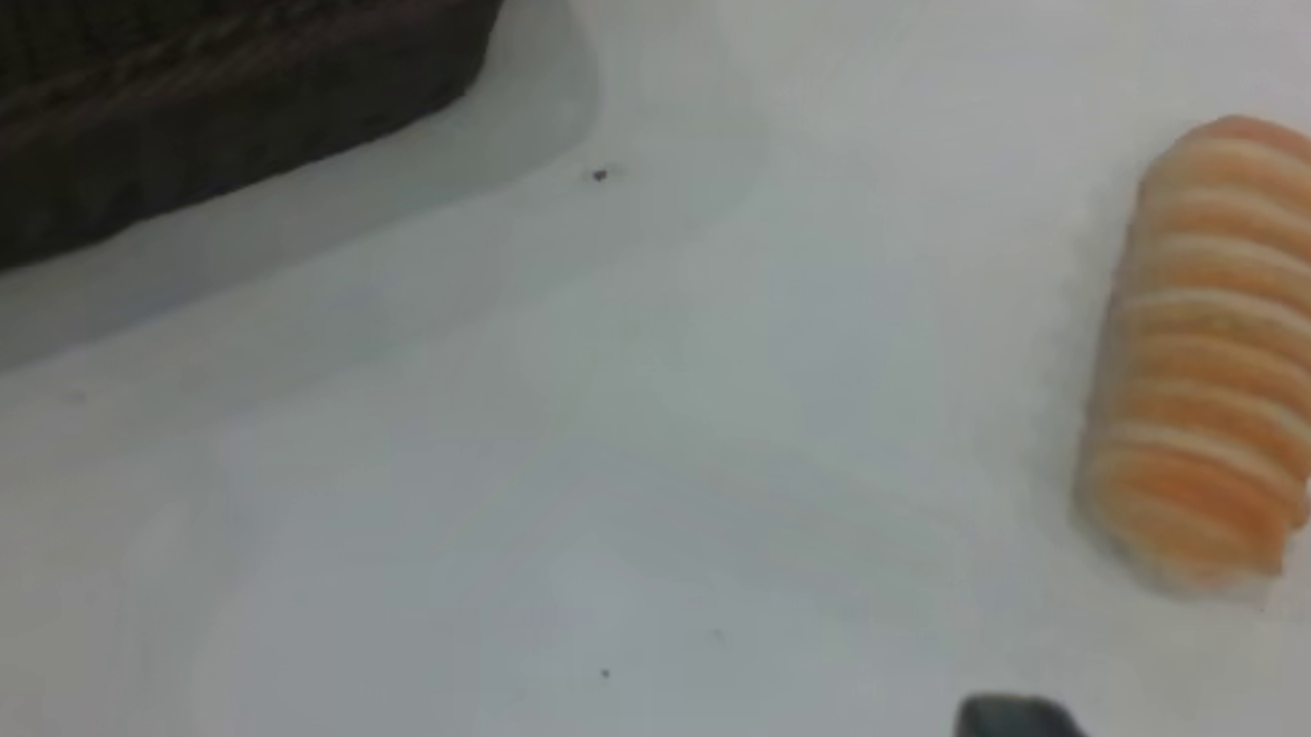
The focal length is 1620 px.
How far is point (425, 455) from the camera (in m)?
0.483
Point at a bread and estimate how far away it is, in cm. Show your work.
Location: (1229, 313)
Edges: (1179, 584), (1271, 123)
Size in pixels = √((1271 - 1179)² + (584 - 123)²) = 470 px
Actual size ≈ 14.0 cm
Distance from the camera = focal length × actual size / size in pixels = 1620 × 14.0 / 470 = 48.3 cm
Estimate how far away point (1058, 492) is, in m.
0.466
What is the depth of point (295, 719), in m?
0.446
